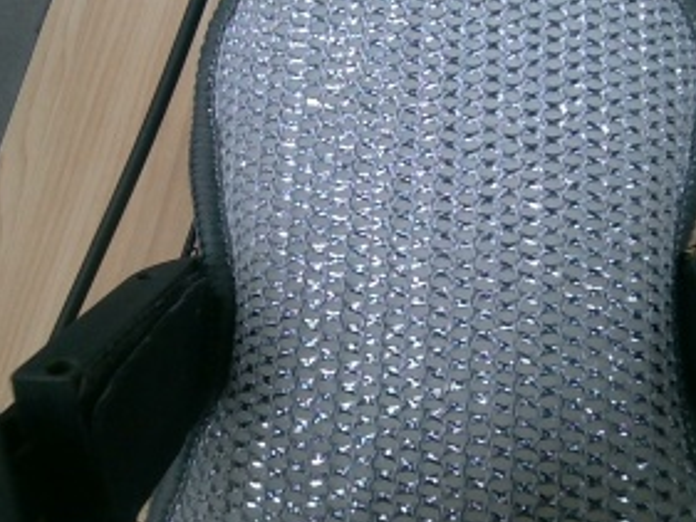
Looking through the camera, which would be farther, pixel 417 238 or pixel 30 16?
pixel 30 16

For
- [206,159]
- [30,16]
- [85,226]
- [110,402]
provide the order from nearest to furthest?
[110,402] < [206,159] < [85,226] < [30,16]

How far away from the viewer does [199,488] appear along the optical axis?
0.084 meters

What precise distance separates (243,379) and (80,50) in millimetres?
289

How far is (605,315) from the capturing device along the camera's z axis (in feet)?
0.258

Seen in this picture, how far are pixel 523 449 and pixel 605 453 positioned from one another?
0.012 meters

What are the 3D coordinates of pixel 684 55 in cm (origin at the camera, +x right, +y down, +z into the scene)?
(5.4, -3.3, 8.2)

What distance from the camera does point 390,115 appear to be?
8.4cm

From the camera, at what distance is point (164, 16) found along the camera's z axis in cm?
28.3

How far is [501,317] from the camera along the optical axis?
7.9cm

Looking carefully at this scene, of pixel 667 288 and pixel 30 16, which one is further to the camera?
pixel 30 16

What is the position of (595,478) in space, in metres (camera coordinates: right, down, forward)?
(0.036, 0.032, 0.076)

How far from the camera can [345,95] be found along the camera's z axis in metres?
0.085

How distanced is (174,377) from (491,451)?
4.6cm

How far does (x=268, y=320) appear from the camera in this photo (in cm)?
8.4

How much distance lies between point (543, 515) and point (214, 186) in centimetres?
7.1

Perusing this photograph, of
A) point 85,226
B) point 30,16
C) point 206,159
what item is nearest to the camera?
point 206,159

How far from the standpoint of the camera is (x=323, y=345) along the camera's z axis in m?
0.081

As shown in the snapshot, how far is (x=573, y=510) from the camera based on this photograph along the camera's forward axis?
7.6 centimetres

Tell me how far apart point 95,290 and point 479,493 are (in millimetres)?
258

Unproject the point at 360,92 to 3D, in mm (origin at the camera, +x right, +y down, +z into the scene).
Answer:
(2, -27, 85)

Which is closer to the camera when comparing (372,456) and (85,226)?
(372,456)
